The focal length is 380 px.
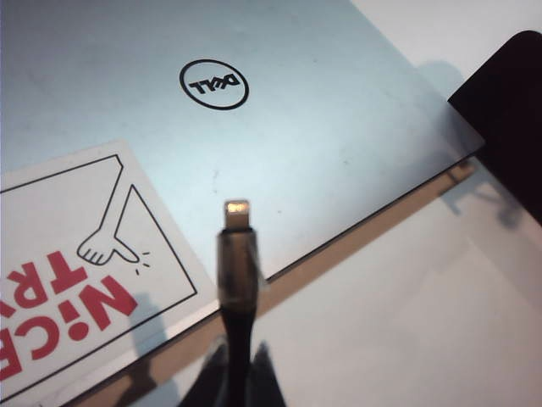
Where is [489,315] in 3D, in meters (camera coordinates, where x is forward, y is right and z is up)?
(0.226, 0.124, -0.065)

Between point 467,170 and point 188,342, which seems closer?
point 188,342

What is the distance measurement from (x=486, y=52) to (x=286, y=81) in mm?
268

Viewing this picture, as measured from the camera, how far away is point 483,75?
0.914 feet

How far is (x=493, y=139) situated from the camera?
284 millimetres

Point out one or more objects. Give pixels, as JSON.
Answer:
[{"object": "charging cable", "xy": [238, 280]}]

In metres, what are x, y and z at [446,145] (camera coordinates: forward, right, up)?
(0.264, 0.115, 0.040)

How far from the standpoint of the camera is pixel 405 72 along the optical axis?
294 mm

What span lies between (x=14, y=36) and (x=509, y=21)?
19.68 inches

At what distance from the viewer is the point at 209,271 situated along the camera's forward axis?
0.167 meters

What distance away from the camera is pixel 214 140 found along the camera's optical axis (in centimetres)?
20.5

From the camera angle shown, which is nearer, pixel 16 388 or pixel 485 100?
pixel 16 388

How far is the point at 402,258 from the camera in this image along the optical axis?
22.8 cm

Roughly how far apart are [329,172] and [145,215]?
10.3 cm

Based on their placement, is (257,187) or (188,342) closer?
(188,342)

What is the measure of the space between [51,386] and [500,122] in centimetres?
30.1

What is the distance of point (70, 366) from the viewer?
134mm

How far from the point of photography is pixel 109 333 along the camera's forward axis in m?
0.143
